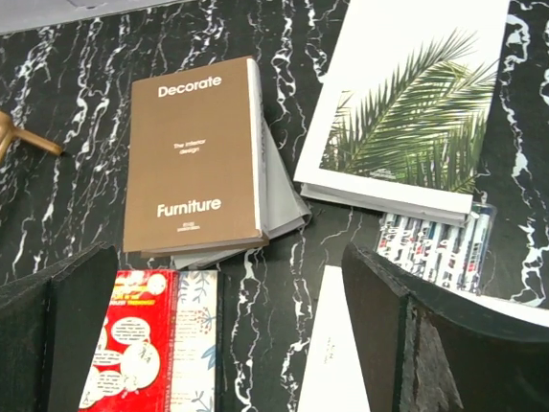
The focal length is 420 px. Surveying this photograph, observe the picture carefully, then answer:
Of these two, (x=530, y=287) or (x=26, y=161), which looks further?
(x=26, y=161)

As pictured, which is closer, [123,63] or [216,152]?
[216,152]

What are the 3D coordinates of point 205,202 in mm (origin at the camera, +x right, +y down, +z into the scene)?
(-74, -4, 437)

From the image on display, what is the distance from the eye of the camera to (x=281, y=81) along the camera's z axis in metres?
0.556

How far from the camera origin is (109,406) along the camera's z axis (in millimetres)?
429

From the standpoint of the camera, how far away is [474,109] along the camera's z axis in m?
0.427

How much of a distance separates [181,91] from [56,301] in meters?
0.426

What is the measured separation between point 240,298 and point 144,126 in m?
0.233

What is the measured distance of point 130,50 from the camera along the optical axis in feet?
2.138

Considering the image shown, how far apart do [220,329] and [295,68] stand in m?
0.346

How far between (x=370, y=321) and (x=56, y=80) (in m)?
0.728

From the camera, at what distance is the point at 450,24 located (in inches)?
18.50

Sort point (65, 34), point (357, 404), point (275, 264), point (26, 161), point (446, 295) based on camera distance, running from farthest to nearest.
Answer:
point (65, 34) → point (26, 161) → point (275, 264) → point (357, 404) → point (446, 295)

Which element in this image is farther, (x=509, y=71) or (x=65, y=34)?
(x=65, y=34)

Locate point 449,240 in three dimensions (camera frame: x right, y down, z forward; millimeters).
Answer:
(175, 34, 428)

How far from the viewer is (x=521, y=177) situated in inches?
17.36

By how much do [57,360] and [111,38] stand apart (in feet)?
2.264

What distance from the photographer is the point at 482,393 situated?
6.5 centimetres

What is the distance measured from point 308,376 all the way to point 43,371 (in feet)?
1.064

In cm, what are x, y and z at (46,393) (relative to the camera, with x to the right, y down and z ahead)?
(-5.5, 4.5, 9.5)

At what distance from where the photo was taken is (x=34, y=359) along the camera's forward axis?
3.54 inches

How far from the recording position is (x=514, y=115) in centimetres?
46.2

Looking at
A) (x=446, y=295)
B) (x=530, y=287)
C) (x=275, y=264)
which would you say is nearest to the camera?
(x=446, y=295)
